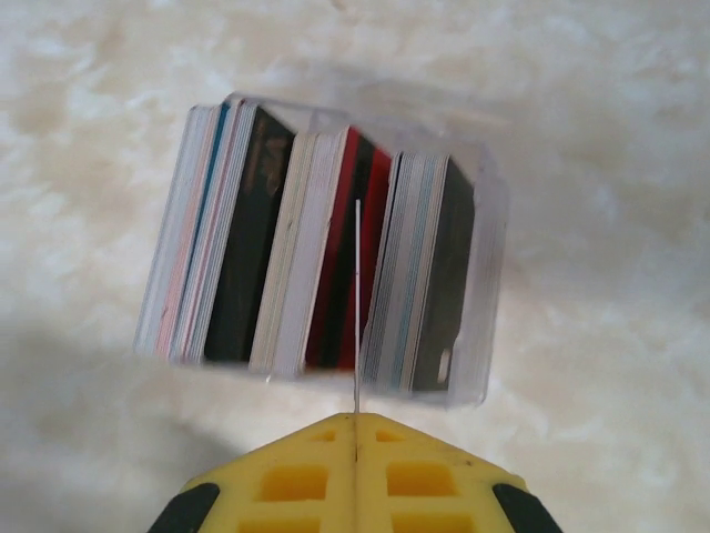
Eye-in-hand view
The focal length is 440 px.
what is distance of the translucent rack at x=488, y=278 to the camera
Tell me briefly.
Roughly 20.4 cm from the viewpoint.
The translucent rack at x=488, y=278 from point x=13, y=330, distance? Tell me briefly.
Best guess: 24.9 cm.
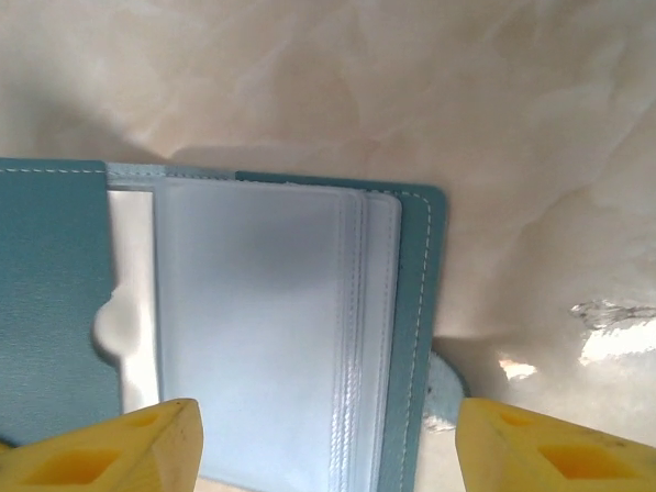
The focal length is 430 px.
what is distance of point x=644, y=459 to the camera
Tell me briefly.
Roughly 6.4 cm from the viewpoint.
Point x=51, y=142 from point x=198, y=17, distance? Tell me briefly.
Best guess: 7.1 cm.
